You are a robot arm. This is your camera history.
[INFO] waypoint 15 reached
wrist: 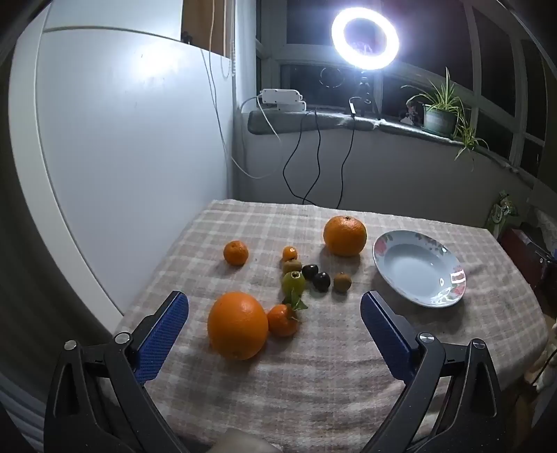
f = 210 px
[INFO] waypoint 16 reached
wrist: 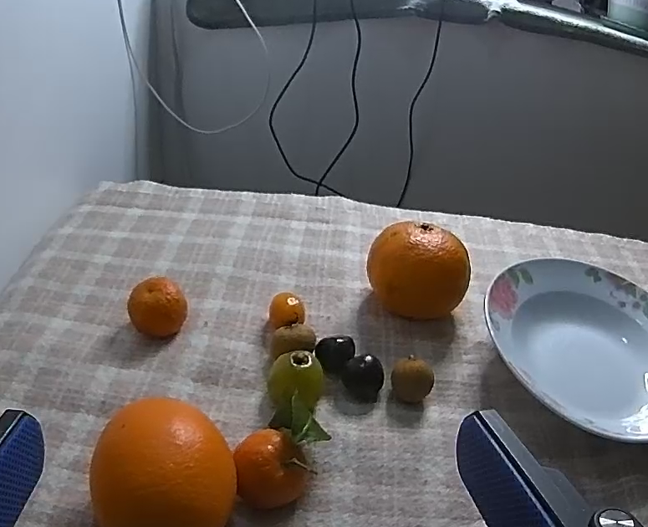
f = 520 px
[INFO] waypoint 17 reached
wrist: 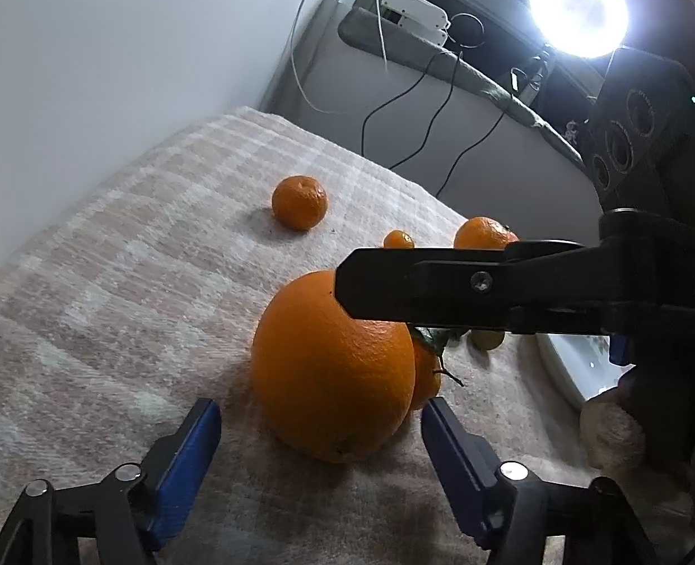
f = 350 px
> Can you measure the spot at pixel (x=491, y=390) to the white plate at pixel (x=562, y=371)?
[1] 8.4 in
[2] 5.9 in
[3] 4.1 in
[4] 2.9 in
4
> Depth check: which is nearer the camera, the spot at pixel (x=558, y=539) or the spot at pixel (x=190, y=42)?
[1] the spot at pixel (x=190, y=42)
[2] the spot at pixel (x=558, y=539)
2
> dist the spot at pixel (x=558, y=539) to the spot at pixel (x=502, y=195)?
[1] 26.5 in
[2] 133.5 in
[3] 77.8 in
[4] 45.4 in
1
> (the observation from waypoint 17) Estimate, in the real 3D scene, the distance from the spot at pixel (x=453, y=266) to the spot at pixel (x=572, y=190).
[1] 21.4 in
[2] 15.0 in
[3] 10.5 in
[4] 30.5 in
4
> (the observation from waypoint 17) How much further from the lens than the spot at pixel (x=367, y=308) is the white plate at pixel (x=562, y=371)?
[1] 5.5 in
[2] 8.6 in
1
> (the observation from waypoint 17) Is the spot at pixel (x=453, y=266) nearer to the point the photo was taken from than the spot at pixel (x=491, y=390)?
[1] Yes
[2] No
1
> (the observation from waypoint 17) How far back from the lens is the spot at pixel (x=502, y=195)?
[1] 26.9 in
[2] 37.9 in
1
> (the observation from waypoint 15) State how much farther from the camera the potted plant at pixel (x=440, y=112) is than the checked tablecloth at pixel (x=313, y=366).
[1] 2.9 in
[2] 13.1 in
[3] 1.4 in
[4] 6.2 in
2
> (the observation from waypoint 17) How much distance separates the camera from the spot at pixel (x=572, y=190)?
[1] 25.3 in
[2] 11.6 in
1
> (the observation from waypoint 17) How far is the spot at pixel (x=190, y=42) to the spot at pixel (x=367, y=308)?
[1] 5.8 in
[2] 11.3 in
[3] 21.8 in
2
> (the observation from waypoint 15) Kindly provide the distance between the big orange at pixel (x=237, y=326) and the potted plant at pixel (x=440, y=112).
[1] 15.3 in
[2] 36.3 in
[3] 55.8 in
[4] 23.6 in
2
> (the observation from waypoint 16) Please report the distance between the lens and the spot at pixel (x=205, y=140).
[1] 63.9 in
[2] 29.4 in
2
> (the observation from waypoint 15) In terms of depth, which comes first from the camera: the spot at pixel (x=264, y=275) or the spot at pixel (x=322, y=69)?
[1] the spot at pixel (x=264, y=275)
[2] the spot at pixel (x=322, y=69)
1
